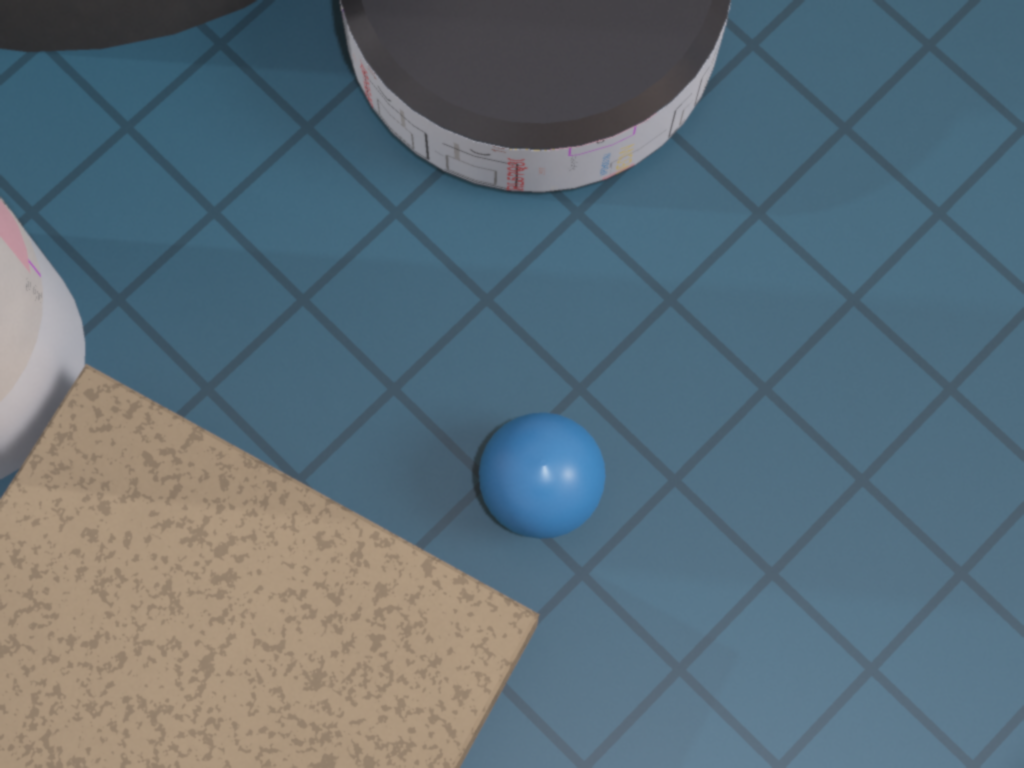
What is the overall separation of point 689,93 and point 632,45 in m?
0.018

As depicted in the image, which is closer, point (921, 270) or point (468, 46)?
point (468, 46)

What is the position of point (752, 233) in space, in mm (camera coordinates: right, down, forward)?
(54, -34, 418)

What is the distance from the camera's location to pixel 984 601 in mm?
399

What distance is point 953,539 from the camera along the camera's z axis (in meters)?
0.402

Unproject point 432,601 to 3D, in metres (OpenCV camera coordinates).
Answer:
(-0.016, 0.043, 0.372)

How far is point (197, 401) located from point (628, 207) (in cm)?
10.5

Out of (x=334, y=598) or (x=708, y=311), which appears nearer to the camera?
(x=334, y=598)

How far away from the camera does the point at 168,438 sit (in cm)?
38.0

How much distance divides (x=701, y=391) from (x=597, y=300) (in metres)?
0.031

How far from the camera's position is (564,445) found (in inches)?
14.96

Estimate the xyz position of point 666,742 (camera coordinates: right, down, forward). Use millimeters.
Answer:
(32, 75, 391)

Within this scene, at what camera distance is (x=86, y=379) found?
38.2 centimetres

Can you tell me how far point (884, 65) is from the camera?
0.428 m

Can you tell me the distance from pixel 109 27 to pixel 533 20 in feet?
0.320

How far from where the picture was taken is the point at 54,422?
380mm

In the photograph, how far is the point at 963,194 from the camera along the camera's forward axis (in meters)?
0.421

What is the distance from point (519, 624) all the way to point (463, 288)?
0.269ft

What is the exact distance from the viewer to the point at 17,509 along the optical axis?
1.233ft

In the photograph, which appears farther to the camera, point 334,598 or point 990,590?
point 990,590

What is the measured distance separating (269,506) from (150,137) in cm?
9.8
